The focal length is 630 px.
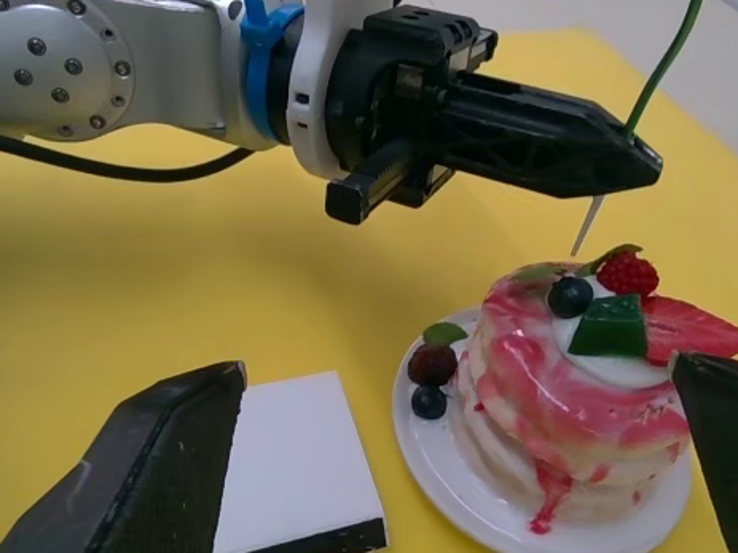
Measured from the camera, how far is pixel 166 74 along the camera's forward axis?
0.749ft

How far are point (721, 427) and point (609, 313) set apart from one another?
103 millimetres

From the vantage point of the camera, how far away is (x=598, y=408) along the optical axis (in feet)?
0.594

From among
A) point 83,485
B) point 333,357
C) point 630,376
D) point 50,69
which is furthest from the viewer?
point 333,357

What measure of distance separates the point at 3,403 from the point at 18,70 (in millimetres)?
123

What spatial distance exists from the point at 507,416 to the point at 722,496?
0.386 feet

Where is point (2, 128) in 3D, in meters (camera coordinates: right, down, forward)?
(-0.136, -0.055, 0.241)

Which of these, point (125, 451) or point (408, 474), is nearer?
point (125, 451)

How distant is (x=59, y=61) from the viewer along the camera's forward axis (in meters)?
0.222

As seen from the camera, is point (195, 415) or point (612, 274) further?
point (612, 274)

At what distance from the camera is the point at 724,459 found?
0.083 metres

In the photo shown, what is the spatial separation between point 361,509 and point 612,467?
0.294ft

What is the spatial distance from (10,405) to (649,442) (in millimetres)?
230

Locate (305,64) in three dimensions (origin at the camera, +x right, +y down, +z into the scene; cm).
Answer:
(-2.0, -6.6, 19.9)

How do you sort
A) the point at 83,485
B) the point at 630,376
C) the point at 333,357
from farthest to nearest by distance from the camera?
the point at 333,357
the point at 630,376
the point at 83,485

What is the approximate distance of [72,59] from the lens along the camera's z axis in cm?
22.3

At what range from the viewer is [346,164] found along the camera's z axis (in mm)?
217

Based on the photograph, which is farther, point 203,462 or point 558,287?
point 558,287

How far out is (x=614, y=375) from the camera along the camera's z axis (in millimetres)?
182

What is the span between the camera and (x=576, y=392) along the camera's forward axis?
0.185 meters

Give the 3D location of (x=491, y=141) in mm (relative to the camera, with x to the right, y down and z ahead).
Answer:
(39, -43, 199)

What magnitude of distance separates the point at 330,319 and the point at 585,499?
0.457ft

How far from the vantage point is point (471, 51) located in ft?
0.714
